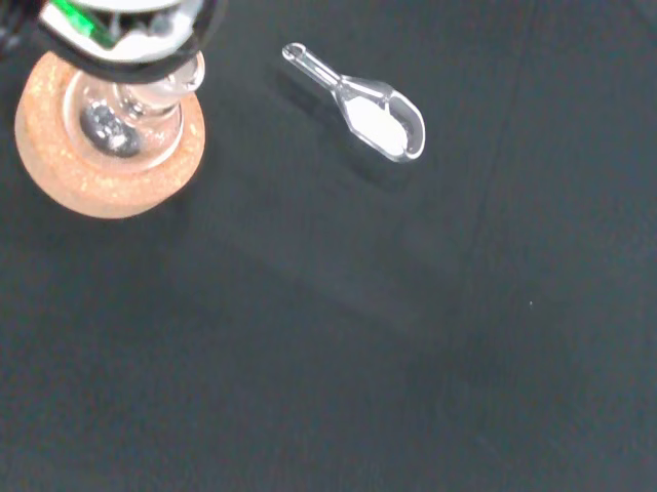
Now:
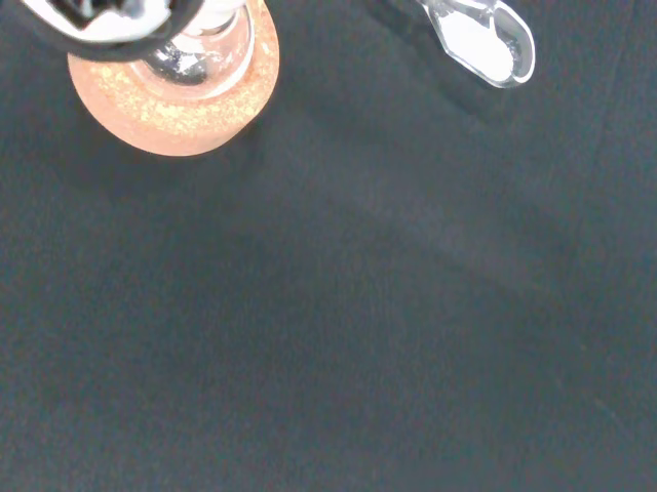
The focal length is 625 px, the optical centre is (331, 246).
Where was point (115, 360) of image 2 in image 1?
[47, 403]
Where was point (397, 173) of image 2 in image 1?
[308, 234]
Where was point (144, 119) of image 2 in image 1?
[83, 189]
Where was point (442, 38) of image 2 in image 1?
[348, 118]
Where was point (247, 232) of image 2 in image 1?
[172, 286]
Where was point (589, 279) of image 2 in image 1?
[473, 326]
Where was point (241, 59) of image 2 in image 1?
[173, 139]
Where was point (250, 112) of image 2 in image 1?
[178, 183]
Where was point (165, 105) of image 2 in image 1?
[103, 177]
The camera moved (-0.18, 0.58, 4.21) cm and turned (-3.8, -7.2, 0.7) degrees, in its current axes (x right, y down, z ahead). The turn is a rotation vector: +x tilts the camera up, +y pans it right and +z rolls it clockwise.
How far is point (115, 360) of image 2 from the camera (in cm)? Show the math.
In image 1: (47, 403)
Lens distortion: small
Corrected for the turn = (47, 403) rotated by (3.8, 7.2, -0.7) degrees = (142, 356)
Disparity in x = 142 - 115 = 27 px
Pixels from centre = 142 - 331 = -189 px
Depth = (focal length * move right - pixels from centre * move ahead) / disparity = (625 * (-0.18) - (-189) * 4.21) / 27 = (-112.5 - (-795.69)) / 27 = 683.19 / 27 = 25.3 cm
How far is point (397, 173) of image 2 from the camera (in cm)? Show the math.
In image 1: (308, 234)
Lens distortion: small
Corrected for the turn = (308, 234) rotated by (3.8, 7.2, -0.7) degrees = (386, 192)
Disparity in y = 192 - 173 = 19 px
Pixels from centre = 192 - 246 = -54 px
Depth = (focal length * move down - pixels from centre * move ahead) / disparity = (625 * 0.58 - (-54) * 4.21) / 19 = (362.5 - (-227.34)) / 19 = 589.84 / 19 = 31.0 cm
